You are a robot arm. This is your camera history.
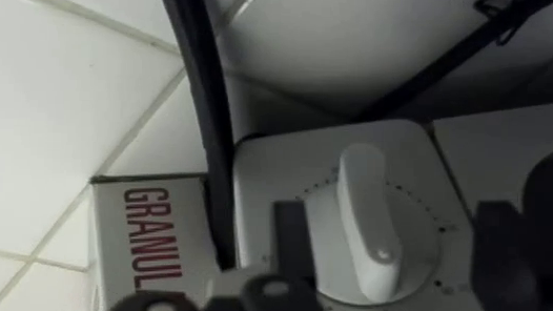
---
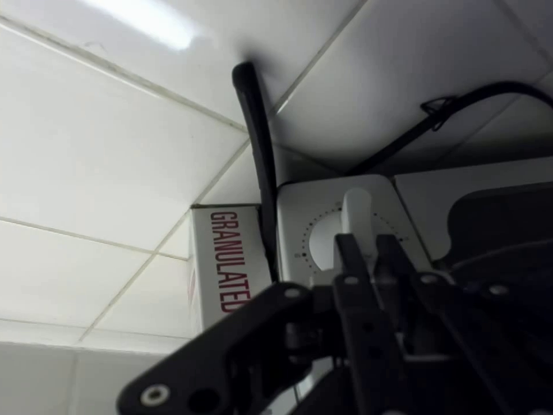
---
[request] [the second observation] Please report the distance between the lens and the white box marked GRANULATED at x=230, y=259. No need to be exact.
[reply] 0.22 metres
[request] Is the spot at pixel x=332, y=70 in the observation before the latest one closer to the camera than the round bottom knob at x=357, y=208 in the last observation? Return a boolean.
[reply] false
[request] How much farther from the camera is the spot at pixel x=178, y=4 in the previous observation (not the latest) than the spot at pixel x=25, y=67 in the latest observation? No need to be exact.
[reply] 0.03 metres
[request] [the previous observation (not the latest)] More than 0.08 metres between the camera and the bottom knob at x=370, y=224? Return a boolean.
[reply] true
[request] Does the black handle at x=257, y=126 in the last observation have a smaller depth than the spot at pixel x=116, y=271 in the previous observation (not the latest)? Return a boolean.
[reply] true
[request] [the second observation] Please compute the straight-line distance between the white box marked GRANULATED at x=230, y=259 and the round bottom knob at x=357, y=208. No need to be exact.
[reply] 0.08 metres
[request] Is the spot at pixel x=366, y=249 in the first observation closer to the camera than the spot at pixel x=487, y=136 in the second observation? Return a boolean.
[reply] true
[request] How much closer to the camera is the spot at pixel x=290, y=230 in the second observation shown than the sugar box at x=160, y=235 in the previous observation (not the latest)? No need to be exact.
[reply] 0.04 metres
